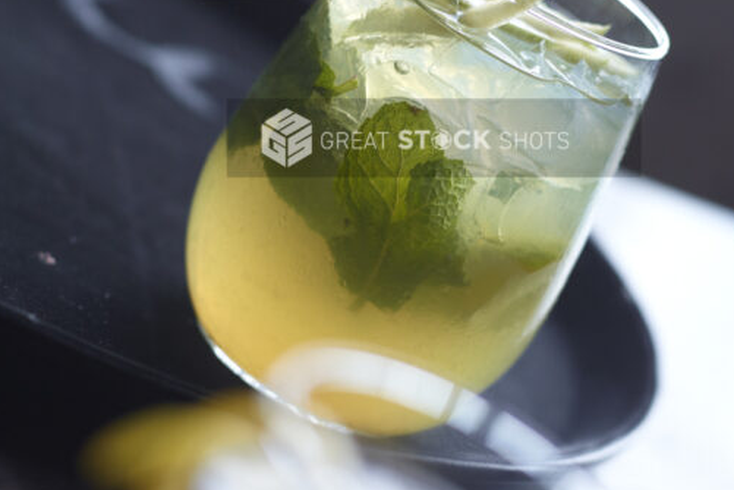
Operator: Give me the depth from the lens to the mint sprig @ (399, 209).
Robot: 400 millimetres
